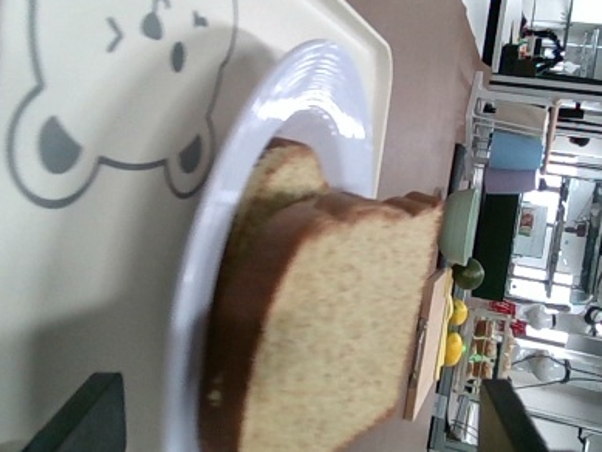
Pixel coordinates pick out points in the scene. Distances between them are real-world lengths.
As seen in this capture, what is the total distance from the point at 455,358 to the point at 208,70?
119.4 cm

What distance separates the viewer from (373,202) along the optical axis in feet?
0.793

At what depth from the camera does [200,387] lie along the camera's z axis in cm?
20.4

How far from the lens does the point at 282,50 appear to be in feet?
0.969

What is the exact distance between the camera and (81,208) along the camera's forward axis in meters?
0.183

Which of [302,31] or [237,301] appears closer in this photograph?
[237,301]

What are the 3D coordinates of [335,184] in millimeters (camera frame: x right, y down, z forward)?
(20, -24, 346)

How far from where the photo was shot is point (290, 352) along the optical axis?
21.0 cm

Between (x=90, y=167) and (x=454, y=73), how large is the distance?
2.737 feet

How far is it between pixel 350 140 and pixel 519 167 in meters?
0.976

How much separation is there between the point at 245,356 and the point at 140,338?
5.3 cm

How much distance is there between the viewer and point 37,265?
0.171 metres

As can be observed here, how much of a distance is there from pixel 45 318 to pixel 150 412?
0.271 ft

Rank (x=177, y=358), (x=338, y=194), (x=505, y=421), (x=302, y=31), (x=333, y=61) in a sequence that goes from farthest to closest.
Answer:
(x=302, y=31), (x=333, y=61), (x=338, y=194), (x=177, y=358), (x=505, y=421)

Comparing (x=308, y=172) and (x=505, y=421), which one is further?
(x=308, y=172)

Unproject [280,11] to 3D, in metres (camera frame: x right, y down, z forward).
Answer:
(-0.010, -0.104, 0.284)

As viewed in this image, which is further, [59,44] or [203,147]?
[203,147]

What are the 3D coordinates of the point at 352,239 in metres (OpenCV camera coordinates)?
(0.019, 0.005, 0.225)

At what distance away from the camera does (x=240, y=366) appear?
196 millimetres

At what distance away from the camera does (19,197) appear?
0.160 meters

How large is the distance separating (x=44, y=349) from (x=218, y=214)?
0.209 feet

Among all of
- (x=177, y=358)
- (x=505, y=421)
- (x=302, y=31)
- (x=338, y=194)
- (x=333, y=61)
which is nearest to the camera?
(x=505, y=421)

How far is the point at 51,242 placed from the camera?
174 mm
